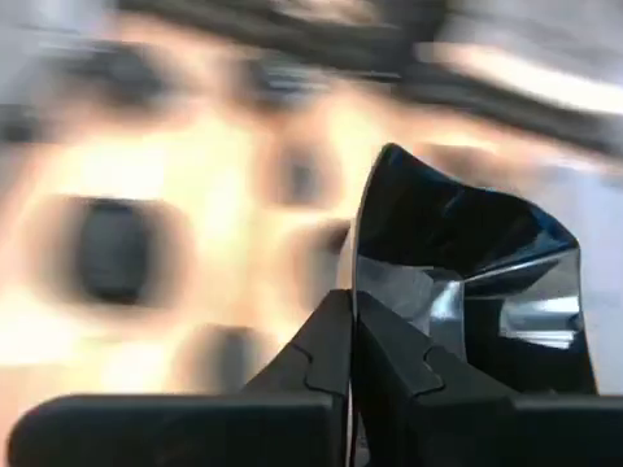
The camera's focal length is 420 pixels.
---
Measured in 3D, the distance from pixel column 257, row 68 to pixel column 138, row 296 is 314 mm.
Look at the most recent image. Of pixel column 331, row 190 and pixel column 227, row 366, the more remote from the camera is pixel column 331, row 190.
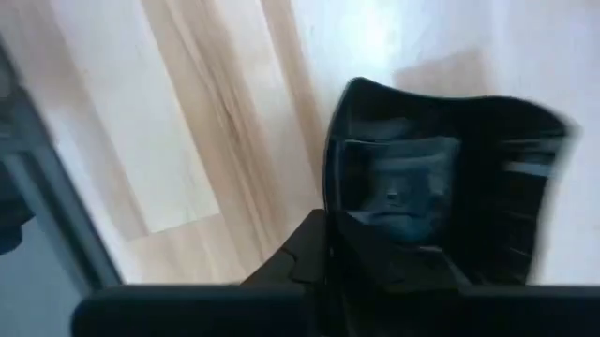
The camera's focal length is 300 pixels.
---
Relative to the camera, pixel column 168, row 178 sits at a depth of 129 mm.
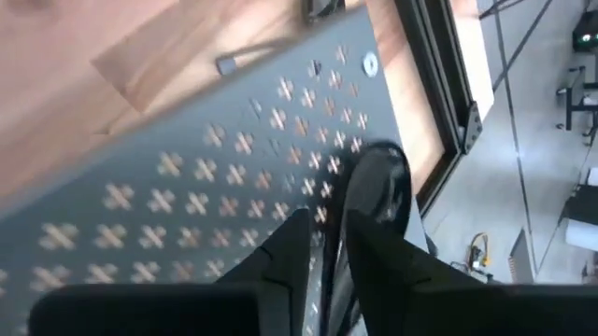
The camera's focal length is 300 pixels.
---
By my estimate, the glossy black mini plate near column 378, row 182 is 142 mm from the camera.
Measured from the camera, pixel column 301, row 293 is 75 mm away.
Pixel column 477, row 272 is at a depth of 2861 mm.
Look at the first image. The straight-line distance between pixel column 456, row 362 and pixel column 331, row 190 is 378 mm.
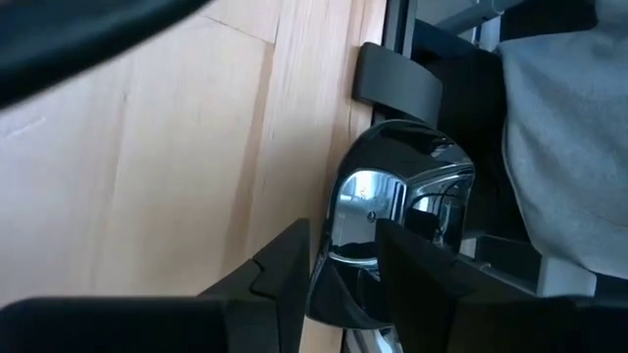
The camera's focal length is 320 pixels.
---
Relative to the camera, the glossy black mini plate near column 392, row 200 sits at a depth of 121 mm.
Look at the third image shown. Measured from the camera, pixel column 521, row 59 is 2756 mm away.
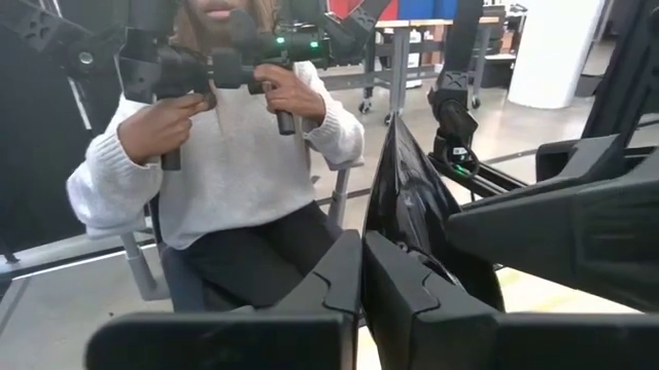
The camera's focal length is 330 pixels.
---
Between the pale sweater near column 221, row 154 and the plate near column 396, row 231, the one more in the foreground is the plate.
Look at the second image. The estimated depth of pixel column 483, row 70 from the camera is 126 mm.
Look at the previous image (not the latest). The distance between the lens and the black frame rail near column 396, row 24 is 160 mm.
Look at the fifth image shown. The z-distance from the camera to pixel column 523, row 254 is 109 mm.
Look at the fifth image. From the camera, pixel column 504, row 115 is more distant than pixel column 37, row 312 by 2299 mm.
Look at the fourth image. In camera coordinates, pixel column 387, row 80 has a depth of 147 mm.
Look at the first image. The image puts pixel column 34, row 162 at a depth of 353 mm.
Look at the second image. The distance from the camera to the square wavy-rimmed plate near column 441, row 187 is 127 mm.
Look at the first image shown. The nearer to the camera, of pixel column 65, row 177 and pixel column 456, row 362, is pixel column 456, row 362.
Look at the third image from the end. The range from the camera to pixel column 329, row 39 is 118 mm.
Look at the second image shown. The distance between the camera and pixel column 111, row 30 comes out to 115 mm.
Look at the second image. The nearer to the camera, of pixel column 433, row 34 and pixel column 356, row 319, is pixel column 356, row 319.
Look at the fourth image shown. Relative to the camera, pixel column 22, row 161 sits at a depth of 81 mm.
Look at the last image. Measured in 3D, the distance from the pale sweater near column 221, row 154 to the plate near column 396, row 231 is 626 mm.
